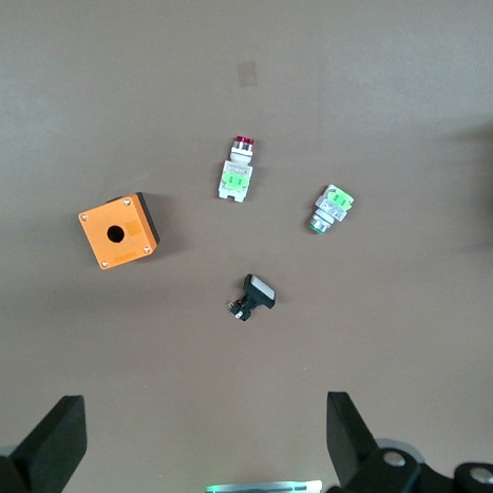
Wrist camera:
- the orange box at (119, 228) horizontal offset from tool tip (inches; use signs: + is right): -5.4
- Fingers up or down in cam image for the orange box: up
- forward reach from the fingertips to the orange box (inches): 14.4
